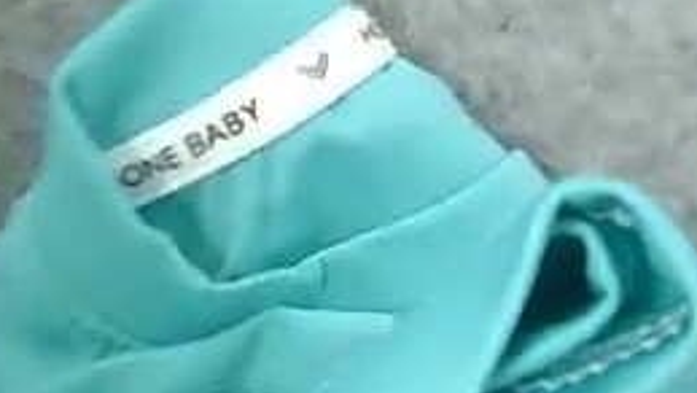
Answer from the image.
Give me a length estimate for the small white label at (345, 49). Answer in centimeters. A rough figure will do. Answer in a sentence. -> Physically, the small white label at (345, 49) is about 4 centimeters in length.
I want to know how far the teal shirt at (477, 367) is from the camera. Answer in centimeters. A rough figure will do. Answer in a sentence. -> The z-distance from the camera to the teal shirt at (477, 367) is 12 centimeters.
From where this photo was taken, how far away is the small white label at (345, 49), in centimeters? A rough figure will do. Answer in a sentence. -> The distance from the camera to the small white label at (345, 49) is 17 centimeters.
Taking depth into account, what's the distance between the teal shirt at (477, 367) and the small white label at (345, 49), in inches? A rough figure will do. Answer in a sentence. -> The actual distance between the teal shirt at (477, 367) and the small white label at (345, 49) is close to 3 inches.
